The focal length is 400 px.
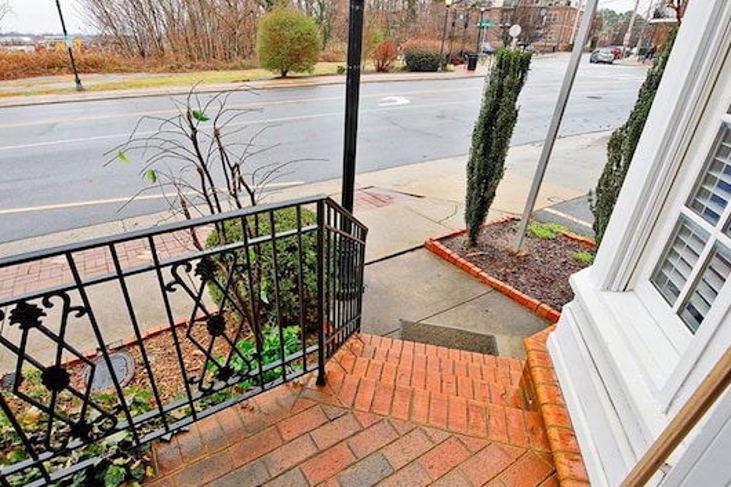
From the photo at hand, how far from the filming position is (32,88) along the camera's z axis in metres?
13.1

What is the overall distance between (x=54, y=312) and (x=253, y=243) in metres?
2.59

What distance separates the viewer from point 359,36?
265 centimetres

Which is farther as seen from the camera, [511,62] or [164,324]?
[511,62]

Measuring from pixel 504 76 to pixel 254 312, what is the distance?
316 centimetres

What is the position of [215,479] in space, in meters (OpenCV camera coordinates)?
(-0.64, 1.00, 1.63)

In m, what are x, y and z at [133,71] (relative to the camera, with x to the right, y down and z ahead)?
(-10.85, -8.04, 17.67)

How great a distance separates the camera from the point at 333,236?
2.36 m

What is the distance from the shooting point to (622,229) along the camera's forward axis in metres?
1.80

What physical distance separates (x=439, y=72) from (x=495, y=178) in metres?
19.1

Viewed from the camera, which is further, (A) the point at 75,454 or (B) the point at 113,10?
(B) the point at 113,10

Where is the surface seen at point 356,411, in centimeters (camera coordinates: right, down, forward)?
(-5, 85, 200)

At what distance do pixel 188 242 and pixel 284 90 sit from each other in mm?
11049

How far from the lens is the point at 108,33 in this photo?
18.8 m

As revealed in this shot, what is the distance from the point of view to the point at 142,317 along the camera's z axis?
3.11 meters

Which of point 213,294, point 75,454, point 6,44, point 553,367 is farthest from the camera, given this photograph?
point 6,44

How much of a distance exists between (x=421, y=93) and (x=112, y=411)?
1481 centimetres

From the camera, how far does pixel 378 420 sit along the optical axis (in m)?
1.96

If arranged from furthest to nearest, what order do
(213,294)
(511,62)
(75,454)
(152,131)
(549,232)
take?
(152,131)
(549,232)
(511,62)
(213,294)
(75,454)

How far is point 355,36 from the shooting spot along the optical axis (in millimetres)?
2619

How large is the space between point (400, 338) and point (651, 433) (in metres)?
2.05

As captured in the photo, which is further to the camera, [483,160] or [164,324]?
[483,160]

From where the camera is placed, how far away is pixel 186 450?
1.72 metres
